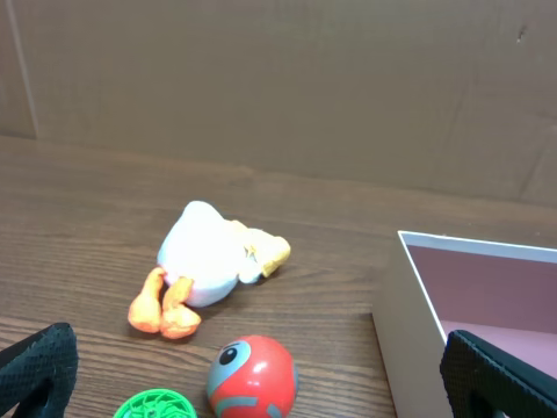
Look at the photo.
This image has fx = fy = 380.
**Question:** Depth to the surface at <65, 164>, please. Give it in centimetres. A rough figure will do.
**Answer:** 55 cm

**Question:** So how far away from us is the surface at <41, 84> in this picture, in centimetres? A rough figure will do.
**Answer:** 55 cm

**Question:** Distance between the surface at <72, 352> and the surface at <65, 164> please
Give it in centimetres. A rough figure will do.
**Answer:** 54 cm

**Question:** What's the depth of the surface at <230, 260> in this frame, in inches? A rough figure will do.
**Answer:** 13 in

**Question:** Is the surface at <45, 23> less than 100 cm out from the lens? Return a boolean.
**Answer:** true

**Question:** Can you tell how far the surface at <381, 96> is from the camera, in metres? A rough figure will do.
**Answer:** 0.55 m

